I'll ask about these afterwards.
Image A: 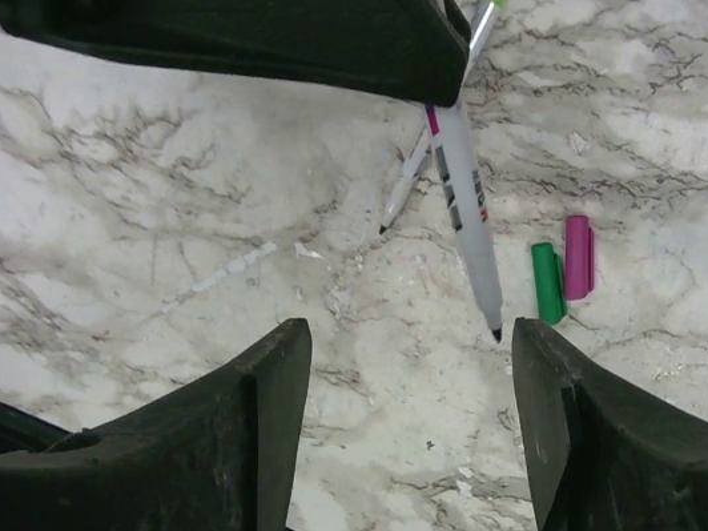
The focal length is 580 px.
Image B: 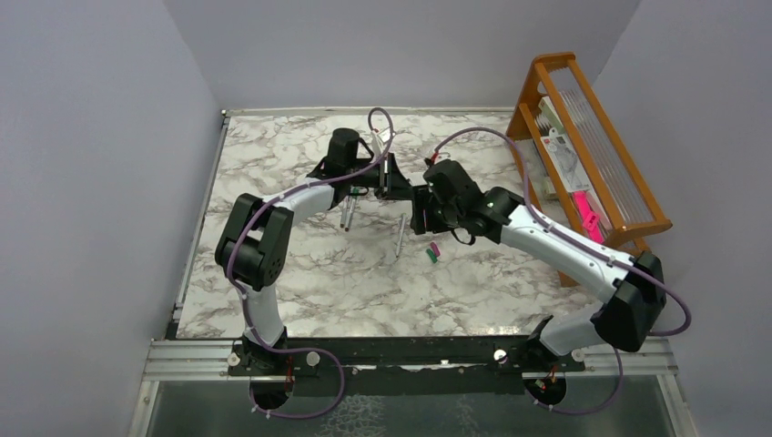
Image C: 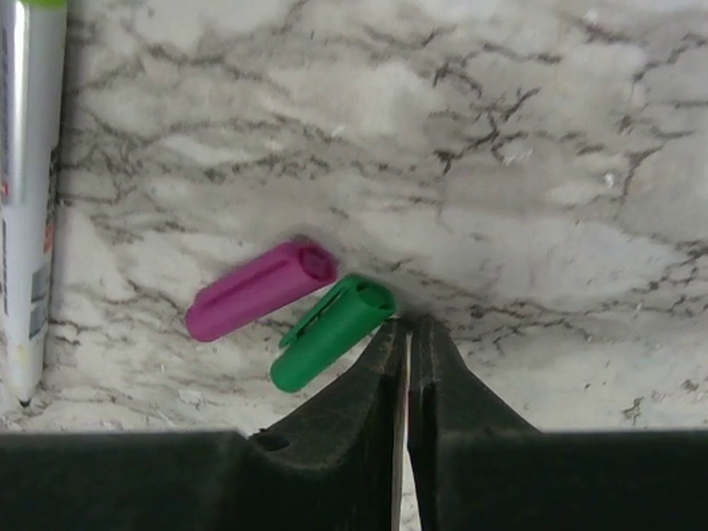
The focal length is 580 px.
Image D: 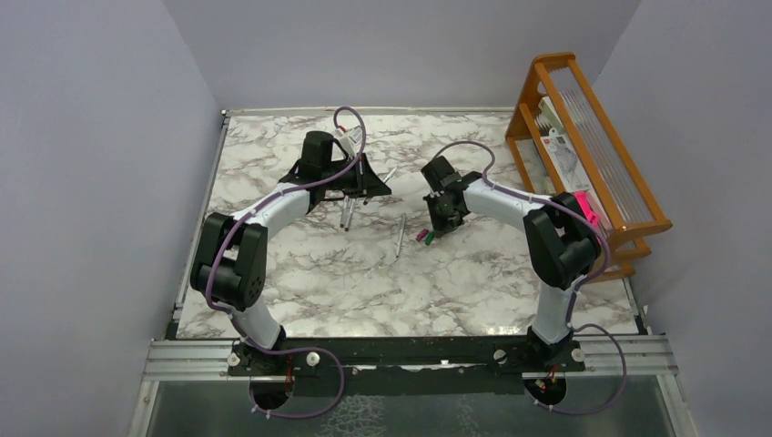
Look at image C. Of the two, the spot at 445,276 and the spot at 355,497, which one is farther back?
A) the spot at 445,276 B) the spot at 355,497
A
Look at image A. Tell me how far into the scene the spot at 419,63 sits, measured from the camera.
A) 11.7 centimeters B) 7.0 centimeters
A
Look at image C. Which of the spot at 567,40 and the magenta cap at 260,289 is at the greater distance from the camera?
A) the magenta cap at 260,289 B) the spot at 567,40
A
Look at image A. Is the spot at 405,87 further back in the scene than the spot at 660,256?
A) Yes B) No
B
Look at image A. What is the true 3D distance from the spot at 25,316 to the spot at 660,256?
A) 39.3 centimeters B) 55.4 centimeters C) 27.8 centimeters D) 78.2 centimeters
A
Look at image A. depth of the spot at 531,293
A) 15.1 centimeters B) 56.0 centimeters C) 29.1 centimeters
C
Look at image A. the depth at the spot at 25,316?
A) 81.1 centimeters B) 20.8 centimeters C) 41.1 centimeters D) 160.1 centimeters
C
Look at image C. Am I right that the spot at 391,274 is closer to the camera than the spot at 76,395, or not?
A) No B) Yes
B
